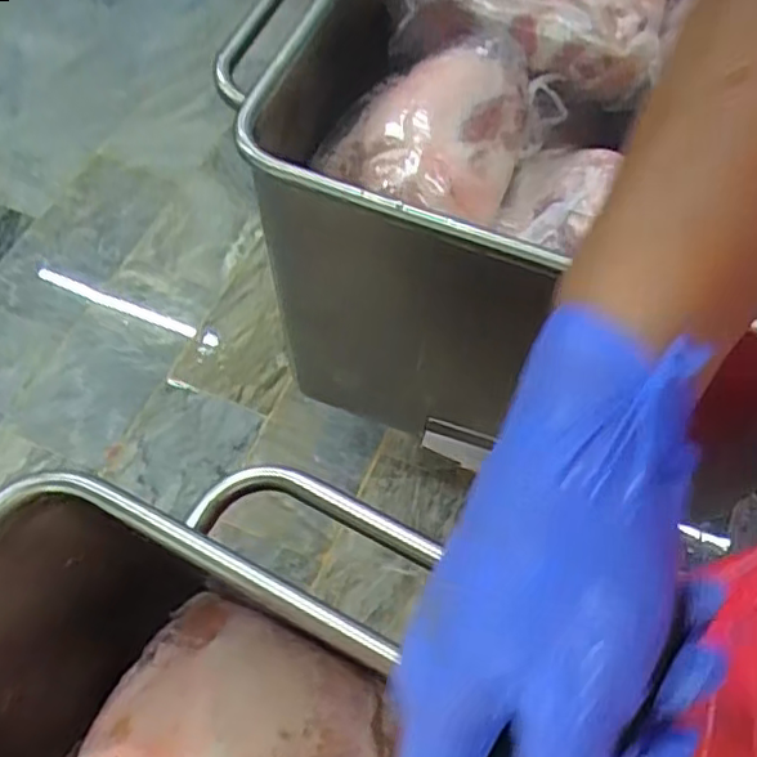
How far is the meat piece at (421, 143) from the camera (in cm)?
78.7
